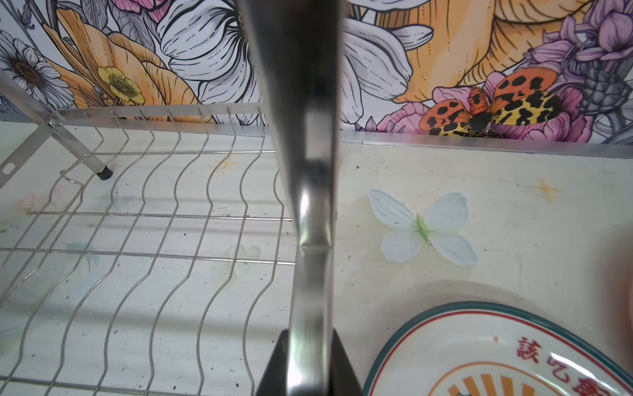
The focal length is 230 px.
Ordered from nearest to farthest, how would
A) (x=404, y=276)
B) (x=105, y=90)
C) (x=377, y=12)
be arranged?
(x=404, y=276) → (x=377, y=12) → (x=105, y=90)

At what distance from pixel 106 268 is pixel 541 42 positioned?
19.52 inches

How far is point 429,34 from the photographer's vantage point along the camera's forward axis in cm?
25.5

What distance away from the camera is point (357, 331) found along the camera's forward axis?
0.194 metres

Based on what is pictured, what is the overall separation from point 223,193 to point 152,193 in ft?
0.310

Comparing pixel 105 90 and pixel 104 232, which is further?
pixel 105 90

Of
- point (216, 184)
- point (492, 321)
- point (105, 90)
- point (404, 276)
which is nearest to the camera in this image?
point (492, 321)

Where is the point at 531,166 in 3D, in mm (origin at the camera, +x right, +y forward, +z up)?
(251, 283, 34)

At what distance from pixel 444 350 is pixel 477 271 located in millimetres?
80

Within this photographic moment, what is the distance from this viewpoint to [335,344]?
0.259ft

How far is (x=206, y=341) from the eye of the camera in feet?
0.633

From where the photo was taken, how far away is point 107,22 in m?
0.293

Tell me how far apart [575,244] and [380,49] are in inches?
10.47

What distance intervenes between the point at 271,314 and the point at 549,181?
327 mm

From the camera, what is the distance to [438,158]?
297mm

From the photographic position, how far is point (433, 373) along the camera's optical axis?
17.1 centimetres

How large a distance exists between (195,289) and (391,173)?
245mm

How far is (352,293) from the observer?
0.211 metres

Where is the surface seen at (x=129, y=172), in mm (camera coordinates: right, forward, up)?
(-259, 312, 33)

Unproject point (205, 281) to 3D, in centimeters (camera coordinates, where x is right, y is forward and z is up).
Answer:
(-11.0, 22.2, -7.7)

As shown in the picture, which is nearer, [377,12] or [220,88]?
[377,12]

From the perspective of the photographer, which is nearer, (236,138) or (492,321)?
(492,321)

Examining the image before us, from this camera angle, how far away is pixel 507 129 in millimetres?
326
